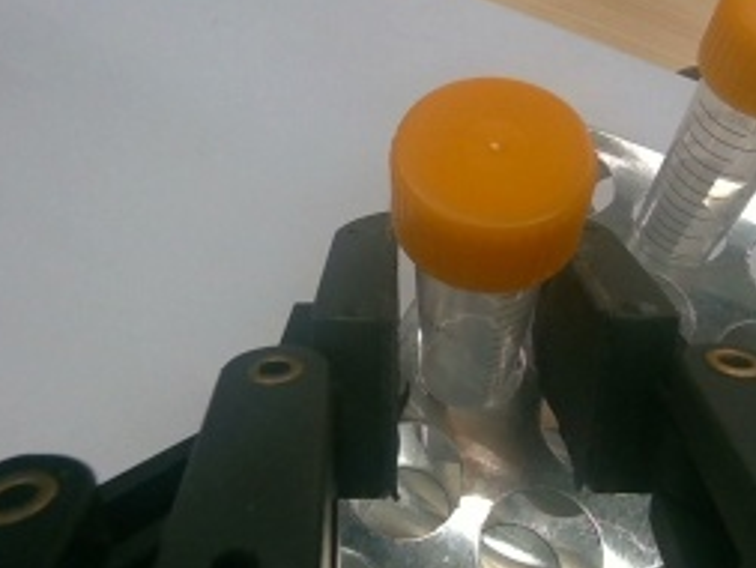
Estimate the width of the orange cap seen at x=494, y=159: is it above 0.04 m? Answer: no
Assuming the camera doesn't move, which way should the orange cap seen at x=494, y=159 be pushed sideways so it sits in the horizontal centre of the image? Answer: left
